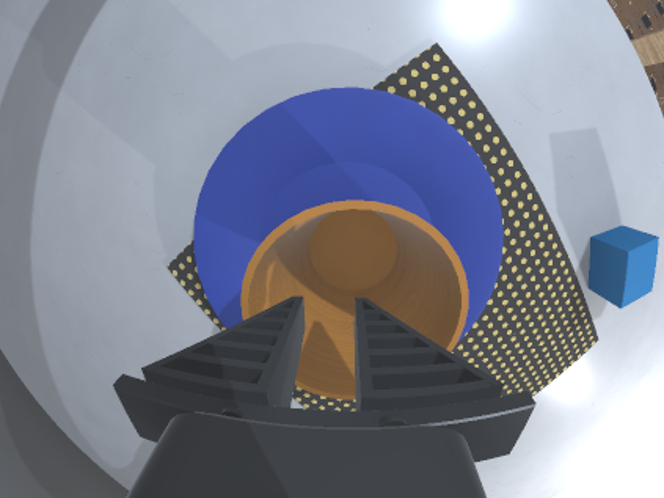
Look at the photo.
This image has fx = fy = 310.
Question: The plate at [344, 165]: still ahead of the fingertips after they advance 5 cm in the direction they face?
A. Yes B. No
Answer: A

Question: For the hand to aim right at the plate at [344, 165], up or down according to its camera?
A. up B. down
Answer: A

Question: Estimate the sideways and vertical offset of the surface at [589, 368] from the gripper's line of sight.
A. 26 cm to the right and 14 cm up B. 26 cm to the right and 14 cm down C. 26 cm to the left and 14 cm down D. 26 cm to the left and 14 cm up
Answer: B

